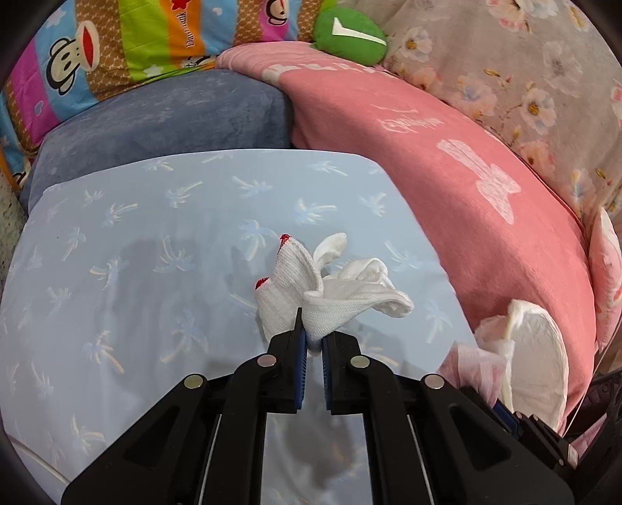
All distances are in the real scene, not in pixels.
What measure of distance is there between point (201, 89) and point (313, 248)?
596mm

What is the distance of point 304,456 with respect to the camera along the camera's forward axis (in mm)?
140

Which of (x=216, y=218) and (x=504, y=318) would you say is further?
(x=504, y=318)

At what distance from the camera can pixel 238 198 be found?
27.1cm

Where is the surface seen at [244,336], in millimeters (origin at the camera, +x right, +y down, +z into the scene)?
(-61, 69, 188)

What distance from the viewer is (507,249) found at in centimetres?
31.4

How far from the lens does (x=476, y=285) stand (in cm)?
38.1

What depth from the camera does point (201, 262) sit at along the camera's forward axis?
0.21 metres

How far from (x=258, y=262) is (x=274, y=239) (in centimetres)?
3.2

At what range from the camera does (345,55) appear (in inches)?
30.58

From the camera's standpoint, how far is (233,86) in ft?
1.68

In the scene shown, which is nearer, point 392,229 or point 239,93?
point 392,229

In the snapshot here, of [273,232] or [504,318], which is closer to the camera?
[273,232]

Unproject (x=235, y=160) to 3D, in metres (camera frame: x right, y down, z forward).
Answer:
(-0.116, -0.134, 0.311)

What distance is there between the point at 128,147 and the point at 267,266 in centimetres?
40.7

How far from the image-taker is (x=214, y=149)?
498 millimetres

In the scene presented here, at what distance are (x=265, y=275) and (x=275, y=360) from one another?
0.496 ft

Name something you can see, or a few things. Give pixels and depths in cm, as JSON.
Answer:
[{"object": "pink blanket", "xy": [447, 163], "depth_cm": 36.2}]
